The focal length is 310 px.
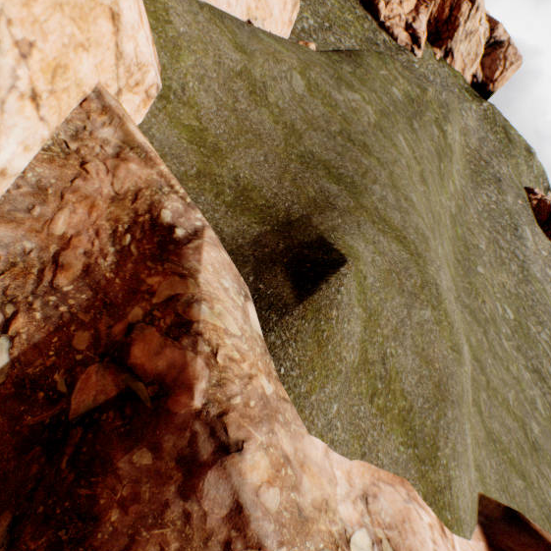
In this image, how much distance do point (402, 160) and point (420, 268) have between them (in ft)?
24.4

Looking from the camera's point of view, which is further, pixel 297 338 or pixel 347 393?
pixel 347 393

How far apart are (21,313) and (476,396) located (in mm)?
15056

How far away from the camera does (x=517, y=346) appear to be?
19.5m

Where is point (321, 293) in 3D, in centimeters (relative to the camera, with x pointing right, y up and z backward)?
(95, -35, -641)

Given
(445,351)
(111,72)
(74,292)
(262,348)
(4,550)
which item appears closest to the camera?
(4,550)

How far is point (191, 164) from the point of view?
797 cm

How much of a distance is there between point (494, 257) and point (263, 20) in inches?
956

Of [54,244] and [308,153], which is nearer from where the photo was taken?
[54,244]

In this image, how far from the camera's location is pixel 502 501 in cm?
1025

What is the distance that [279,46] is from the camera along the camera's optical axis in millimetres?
13068

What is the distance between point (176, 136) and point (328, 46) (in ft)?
112

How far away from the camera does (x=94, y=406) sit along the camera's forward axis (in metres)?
4.00

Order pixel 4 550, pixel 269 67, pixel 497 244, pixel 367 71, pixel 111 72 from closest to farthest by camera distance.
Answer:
pixel 4 550
pixel 111 72
pixel 269 67
pixel 367 71
pixel 497 244

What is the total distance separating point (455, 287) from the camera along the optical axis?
56.6ft

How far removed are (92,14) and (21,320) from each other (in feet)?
16.2

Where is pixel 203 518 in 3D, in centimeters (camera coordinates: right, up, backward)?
(-75, -255, -343)

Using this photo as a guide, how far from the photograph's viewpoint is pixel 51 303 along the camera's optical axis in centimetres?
459

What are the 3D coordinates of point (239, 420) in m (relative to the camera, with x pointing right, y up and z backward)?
(-0.45, -1.79, -3.98)

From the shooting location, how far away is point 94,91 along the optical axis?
5.78 m

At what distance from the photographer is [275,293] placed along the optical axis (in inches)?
251

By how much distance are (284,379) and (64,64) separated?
20.6ft

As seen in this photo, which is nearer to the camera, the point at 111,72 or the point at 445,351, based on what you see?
the point at 111,72
